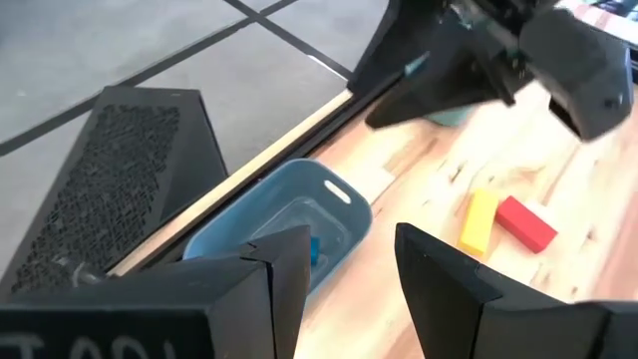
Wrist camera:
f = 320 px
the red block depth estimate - 351 mm
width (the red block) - 33 mm
